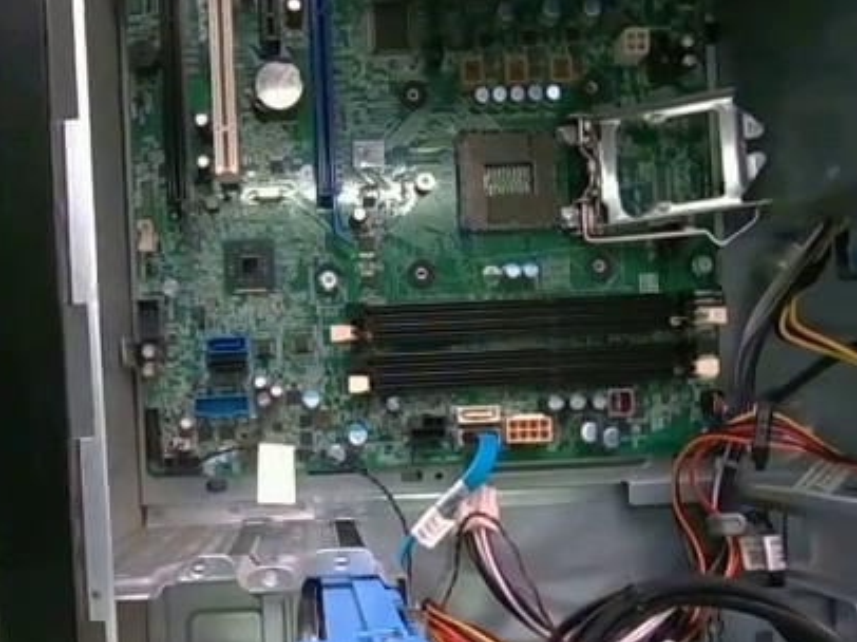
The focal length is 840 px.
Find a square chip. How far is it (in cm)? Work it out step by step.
Location: (507, 170)
Endpoints: (459, 181), (556, 181)
Apparent span = 556 - 459 = 97 px
Actual span ≈ 4.1 cm
Distance = focal length · actual span / apparent span = 840 · 4.1 / 97 = 35.5 cm
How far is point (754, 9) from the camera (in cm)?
32.9
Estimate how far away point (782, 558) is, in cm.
31.2
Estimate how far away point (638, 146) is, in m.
0.353
